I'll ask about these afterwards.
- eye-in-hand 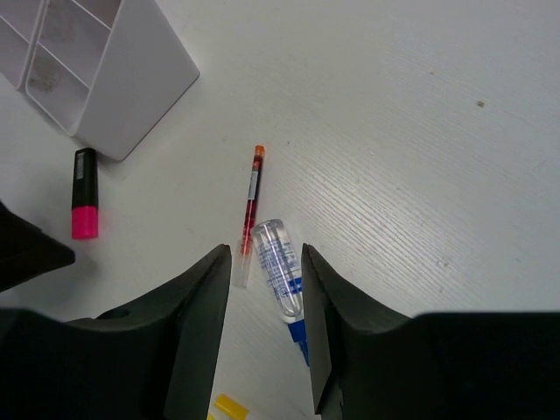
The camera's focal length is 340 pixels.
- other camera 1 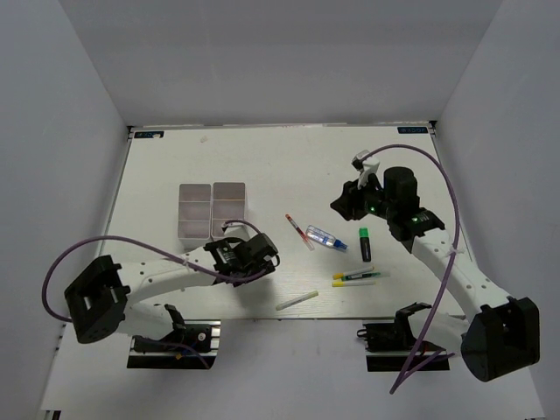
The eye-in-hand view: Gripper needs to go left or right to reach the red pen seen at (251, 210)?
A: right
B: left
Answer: B: left
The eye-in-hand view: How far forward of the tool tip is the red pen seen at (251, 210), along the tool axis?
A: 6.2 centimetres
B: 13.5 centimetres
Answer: B: 13.5 centimetres
